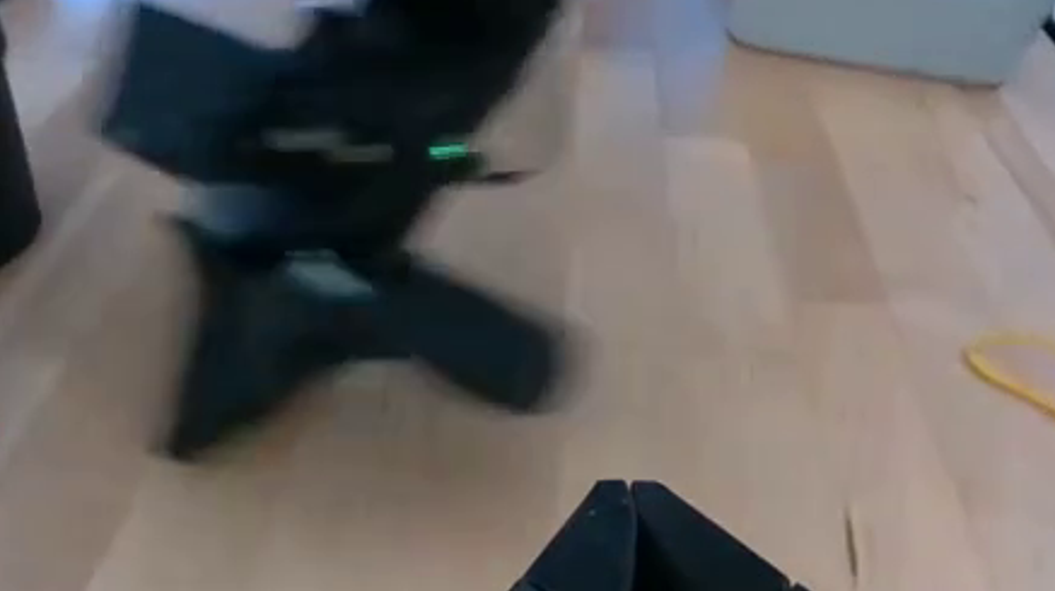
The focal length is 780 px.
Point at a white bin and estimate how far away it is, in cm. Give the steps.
Position in the image: (947, 27)
Edges: (732, 12), (1048, 12)
Apparent size = 1048 - 732 = 316 px
Actual size ≈ 17.8 cm
Distance from the camera = focal length × actual size / apparent size = 780 × 17.8 / 316 = 43.9 cm
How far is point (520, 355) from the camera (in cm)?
22.6
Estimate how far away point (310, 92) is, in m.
0.20
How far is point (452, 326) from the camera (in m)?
0.22
